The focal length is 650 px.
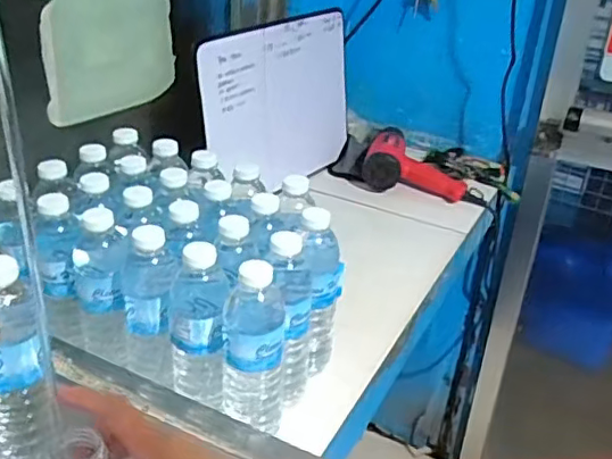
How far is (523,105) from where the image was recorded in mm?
1203

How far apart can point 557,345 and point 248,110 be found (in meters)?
1.483

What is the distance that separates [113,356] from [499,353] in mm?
1335

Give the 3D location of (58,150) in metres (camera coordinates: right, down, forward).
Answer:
(-0.300, -0.096, 0.784)

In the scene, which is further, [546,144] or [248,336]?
[546,144]

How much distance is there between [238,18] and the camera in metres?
1.114

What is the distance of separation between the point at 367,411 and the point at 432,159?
2.258 feet

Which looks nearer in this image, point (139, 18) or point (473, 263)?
point (139, 18)

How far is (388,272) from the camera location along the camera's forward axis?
1118mm

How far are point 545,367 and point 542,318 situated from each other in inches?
6.79

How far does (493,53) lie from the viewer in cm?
124.2

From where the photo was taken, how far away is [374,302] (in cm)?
113.4

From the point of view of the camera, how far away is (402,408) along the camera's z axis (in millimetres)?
1641

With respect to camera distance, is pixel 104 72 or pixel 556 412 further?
pixel 556 412

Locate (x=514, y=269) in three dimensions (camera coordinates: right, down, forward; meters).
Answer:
(0.466, 0.090, 1.445)

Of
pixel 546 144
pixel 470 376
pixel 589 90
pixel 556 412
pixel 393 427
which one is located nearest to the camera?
pixel 546 144

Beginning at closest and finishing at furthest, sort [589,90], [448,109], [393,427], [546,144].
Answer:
[546,144] → [448,109] → [393,427] → [589,90]

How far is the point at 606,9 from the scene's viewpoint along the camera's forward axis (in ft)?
5.876

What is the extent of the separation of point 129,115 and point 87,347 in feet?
1.065

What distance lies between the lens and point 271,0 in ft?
3.892

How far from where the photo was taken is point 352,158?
4.067ft

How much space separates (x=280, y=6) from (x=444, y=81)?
371 millimetres

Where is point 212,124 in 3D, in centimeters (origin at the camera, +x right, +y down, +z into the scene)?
(-14.7, -16.4, 101.0)
